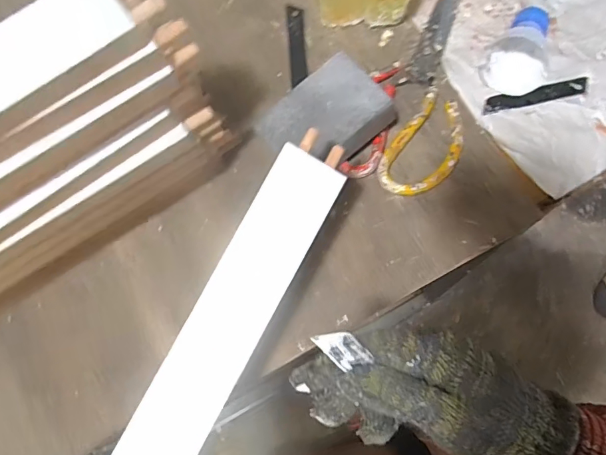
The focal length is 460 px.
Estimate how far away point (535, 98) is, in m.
0.422
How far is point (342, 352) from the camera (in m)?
0.243
